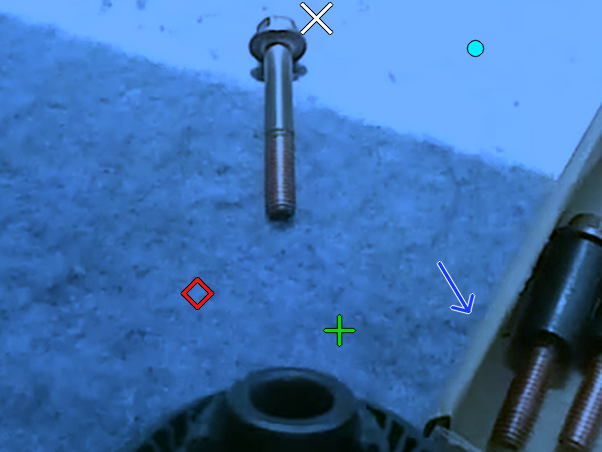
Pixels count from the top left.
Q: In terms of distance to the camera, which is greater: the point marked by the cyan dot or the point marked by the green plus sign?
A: the point marked by the cyan dot
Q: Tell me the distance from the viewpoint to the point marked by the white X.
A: 30.6 centimeters
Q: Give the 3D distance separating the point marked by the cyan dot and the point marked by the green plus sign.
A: 12.5 centimeters
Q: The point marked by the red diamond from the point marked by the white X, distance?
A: 12.1 centimeters
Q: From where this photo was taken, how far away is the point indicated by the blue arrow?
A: 24.3 centimeters
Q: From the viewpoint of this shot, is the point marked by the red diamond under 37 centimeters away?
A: yes
